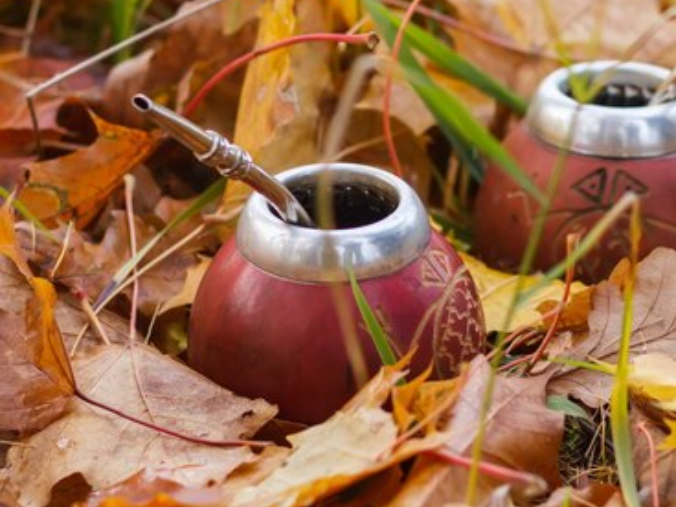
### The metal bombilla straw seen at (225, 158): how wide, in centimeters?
0.9cm

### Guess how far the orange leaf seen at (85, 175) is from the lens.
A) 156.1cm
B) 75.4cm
B

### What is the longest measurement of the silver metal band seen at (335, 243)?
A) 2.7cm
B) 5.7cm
B

